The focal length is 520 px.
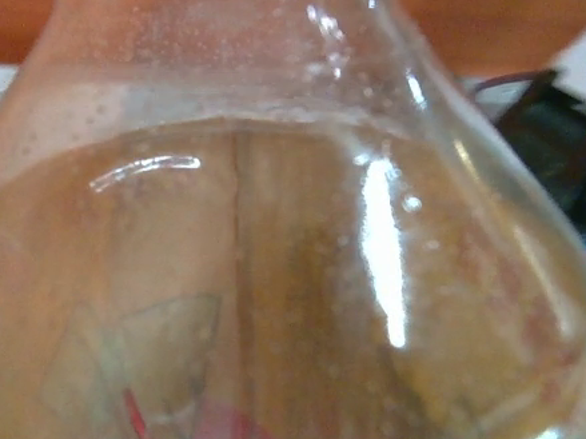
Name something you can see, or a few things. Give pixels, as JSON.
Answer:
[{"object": "amber-brown bottle", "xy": [240, 310]}]

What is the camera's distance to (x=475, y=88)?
0.657 m

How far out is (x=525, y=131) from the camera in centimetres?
35.0

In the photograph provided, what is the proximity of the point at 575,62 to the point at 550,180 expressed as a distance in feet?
0.246

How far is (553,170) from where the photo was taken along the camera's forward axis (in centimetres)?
33.8

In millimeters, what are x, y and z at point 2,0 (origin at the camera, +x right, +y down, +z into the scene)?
(-350, -264, 579)

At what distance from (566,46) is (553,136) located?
0.393 metres

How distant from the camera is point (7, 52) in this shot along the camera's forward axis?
623 millimetres

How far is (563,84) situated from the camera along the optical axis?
0.337 m

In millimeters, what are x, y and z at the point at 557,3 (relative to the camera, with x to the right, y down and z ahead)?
(305, -251, 617)

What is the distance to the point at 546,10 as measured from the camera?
0.623 metres

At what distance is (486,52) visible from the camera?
2.157 feet

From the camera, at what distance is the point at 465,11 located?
2.031ft
